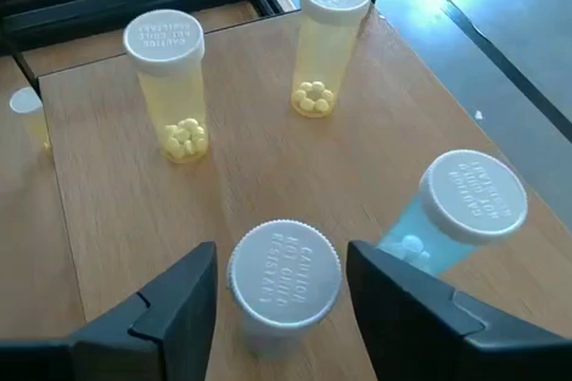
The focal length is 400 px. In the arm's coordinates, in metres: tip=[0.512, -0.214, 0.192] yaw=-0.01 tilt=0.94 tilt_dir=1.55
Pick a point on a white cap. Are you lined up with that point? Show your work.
White cap: at (471, 190)
Where the gripper would land if it went straight down: (288, 257)
Offset right in the picture ≈ 0.047 m
Offset up in the picture ≈ 0.011 m
Picture right, in the arm's axes = (cos(yaw), sin(yaw)) = (cos(-0.01), sin(-0.01)) = (1.000, -0.010)
Picture up, in the arm's axes = (-sin(yaw), cos(yaw)) = (0.010, 1.000)
Move = offset right × picture right + offset up × picture up = 0.047 × (1.000, -0.010) + 0.011 × (0.010, 1.000) = (0.047, 0.011) m
Target = tip + move = (0.512, -0.214) + (0.047, 0.011) = (0.559, -0.203) m
Distance to move = √(0.047² + 0.011²) = 0.048 m
Lined up (within 0.02 m)? 0.048 ≥ 0.02, so no
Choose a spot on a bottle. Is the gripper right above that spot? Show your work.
Bottle: at (163, 34)
Where the gripper would land if it went straight down: (288, 257)
Offset right in the picture ≈ -0.041 m
Offset up in the picture ≈ 0.071 m
Picture right, in the arm's axes = (cos(yaw), sin(yaw)) = (cos(-0.01), sin(-0.01)) = (1.000, -0.010)
Picture up, in the arm's axes = (-sin(yaw), cos(yaw)) = (0.010, 1.000)
Move = offset right × picture right + offset up × picture up = -0.041 × (1.000, -0.010) + 0.071 × (0.010, 1.000) = (-0.040, 0.071) m
Target = tip + move = (0.512, -0.214) + (-0.040, 0.071) = (0.472, -0.143) m
Distance to move = √((-0.040)² + 0.071²) = 0.081 m
Lined up (within 0.02 m)? 0.081 ≥ 0.02, so no
